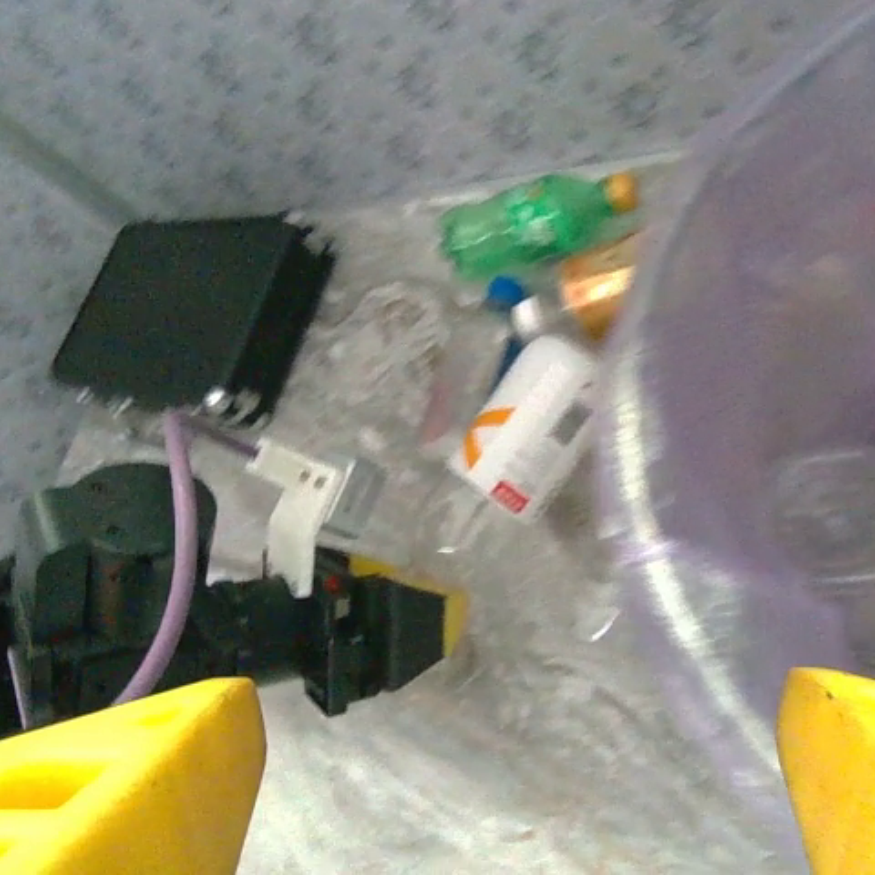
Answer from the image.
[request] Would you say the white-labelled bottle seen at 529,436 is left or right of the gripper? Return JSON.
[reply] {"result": "right"}
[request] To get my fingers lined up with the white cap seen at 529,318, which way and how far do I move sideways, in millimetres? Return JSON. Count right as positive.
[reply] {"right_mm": 13}
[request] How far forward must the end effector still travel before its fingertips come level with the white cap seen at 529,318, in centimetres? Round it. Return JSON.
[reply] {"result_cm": 44}
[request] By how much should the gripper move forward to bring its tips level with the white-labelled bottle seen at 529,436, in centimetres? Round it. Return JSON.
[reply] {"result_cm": 33}
